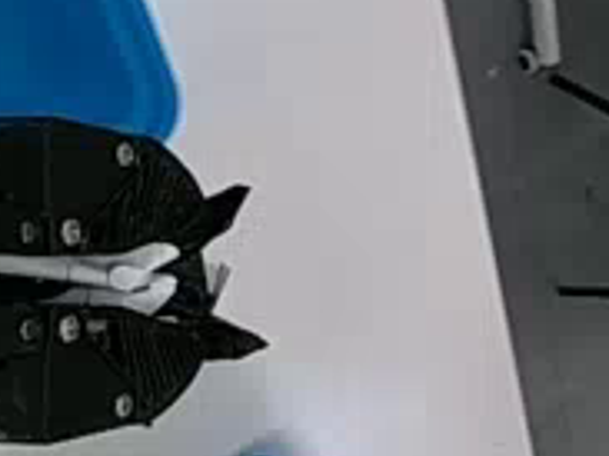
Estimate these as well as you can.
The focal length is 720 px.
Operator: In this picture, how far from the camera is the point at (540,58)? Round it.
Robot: The depth is 55 in.
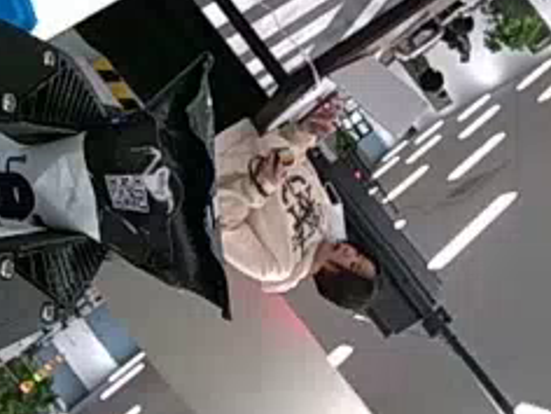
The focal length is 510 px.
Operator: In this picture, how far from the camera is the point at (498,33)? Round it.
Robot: The depth is 347 in.
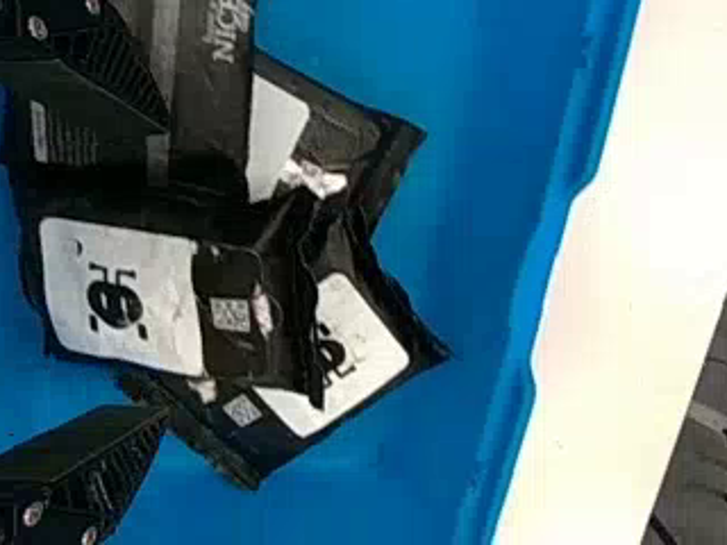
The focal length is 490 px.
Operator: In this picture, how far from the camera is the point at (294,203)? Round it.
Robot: The depth is 7 in.
